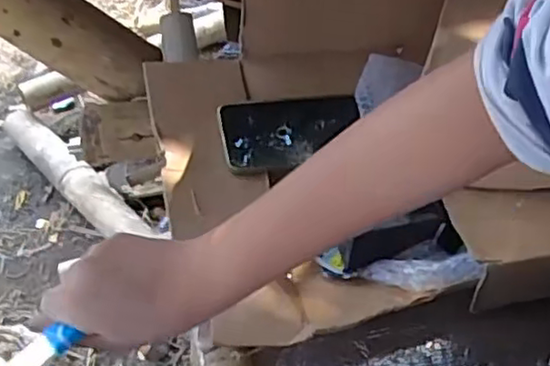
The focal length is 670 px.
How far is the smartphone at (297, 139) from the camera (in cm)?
66.1
